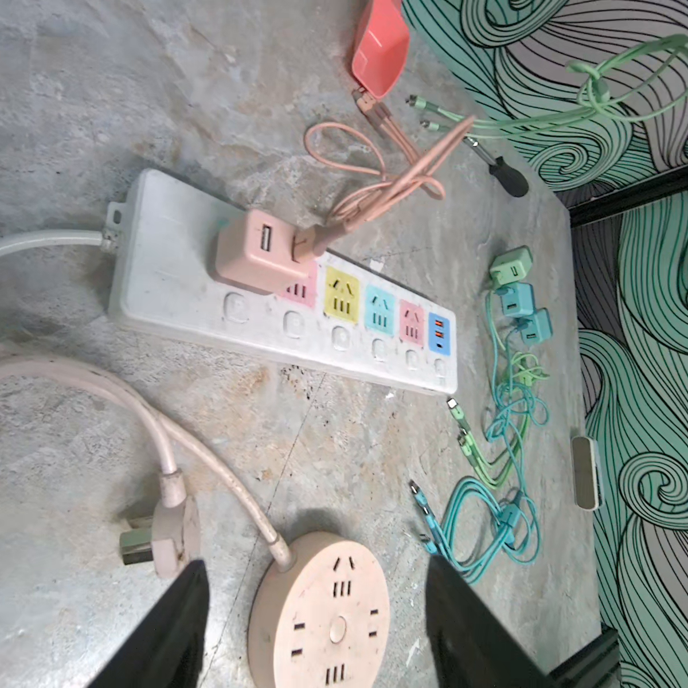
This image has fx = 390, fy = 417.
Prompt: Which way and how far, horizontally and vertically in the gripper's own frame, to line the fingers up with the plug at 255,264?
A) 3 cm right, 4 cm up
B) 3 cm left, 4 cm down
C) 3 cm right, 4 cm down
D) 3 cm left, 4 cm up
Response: D

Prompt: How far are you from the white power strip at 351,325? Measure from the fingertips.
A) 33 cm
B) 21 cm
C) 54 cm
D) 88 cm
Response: B

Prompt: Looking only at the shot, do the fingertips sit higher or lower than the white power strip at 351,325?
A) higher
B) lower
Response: B

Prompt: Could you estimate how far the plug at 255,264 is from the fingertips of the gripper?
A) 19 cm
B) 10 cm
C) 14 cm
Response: C

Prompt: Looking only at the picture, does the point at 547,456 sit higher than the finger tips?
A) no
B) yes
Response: B

